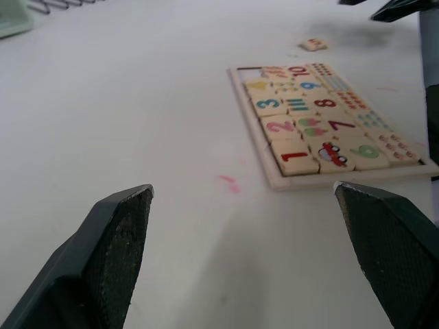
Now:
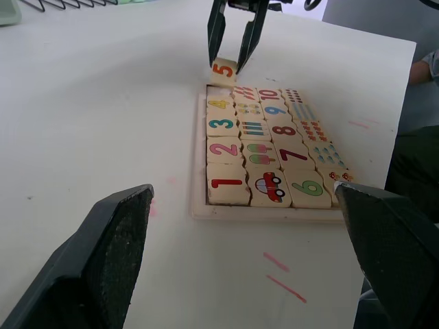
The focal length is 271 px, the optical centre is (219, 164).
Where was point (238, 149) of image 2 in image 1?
[292, 125]
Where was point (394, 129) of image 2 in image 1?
[421, 90]
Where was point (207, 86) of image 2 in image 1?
[238, 70]
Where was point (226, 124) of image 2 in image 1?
[273, 103]
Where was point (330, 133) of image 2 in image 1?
[367, 101]
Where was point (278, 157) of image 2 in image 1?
[329, 128]
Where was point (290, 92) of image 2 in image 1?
[317, 66]
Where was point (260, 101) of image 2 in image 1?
[293, 78]
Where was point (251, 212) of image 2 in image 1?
[323, 178]
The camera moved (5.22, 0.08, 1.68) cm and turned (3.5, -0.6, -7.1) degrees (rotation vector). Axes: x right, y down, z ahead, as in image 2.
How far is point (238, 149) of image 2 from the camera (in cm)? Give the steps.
Same point in image 1: (292, 125)
Lens distortion: small
Corrected for the turn = (292, 125) rotated by (-3.5, 0.6, 7.1) degrees = (298, 151)
Shift in x = 298 - 238 = 60 px
Pixels from centre = 298 - 219 = 79 px
Depth = (focal length * move right - pixels from centre * move ahead) / shift = (271 * 5.22 - 79 * 1.68) / 60 = (1414.62 - 132.72) / 60 = 1281.9 / 60 = 21.4 cm
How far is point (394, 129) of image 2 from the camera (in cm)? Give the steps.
Same point in image 1: (421, 90)
Lens distortion: too large to triangulate
Depth by eye ≈ 28.0 cm
